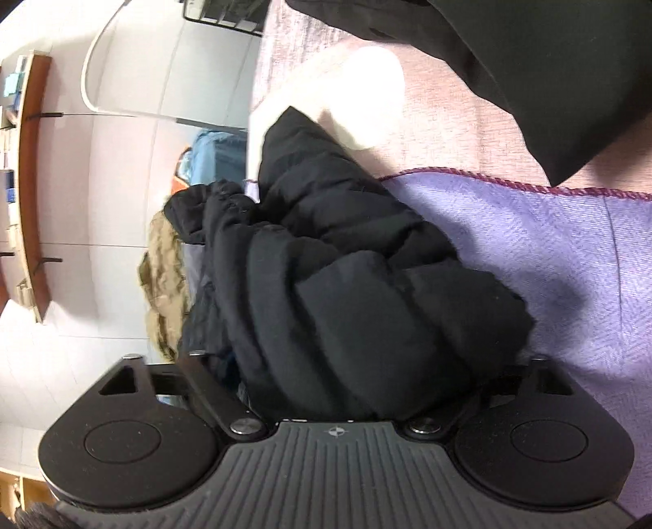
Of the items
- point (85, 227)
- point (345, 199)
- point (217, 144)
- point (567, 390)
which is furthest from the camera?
point (85, 227)

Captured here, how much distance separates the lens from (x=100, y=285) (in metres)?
1.09

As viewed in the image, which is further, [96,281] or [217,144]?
[96,281]

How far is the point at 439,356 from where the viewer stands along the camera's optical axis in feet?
0.22

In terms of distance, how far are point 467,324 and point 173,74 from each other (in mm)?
1243

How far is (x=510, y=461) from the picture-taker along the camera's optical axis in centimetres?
4.0

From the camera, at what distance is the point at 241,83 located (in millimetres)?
987

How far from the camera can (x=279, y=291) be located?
0.269 feet

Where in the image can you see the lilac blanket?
(571, 244)

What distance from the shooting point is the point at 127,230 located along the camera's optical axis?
3.486 feet

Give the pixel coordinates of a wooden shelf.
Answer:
[33,183]

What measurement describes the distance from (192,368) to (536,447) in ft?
0.29

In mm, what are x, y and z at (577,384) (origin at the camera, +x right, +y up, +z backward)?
(69, -35, -62)

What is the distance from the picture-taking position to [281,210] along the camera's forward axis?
0.14m

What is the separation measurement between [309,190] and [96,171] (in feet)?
4.14

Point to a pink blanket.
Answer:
[448, 134]

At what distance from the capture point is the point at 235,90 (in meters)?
0.99

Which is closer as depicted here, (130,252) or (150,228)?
(150,228)

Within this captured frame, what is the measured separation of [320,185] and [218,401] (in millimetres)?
91

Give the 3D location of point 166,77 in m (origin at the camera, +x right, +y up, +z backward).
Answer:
(-0.649, 0.693, -0.836)
